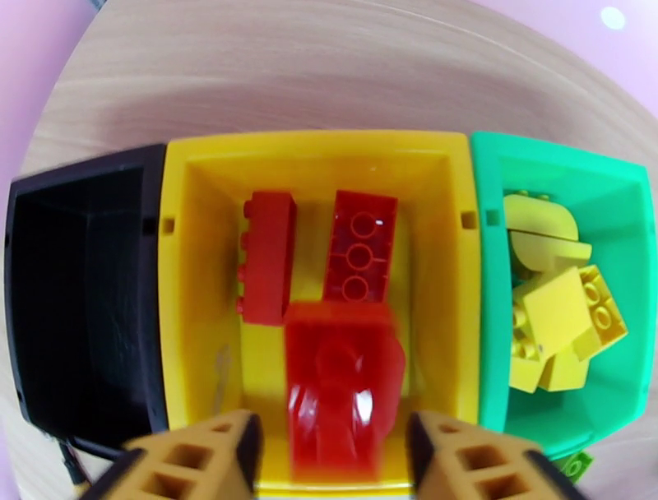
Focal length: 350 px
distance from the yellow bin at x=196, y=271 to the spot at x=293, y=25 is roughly 0.191 m
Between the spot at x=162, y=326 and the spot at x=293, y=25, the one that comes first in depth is the spot at x=162, y=326.
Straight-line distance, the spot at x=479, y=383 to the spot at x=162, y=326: 0.121 m.
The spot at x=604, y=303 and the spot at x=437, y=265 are 0.110 m apart.
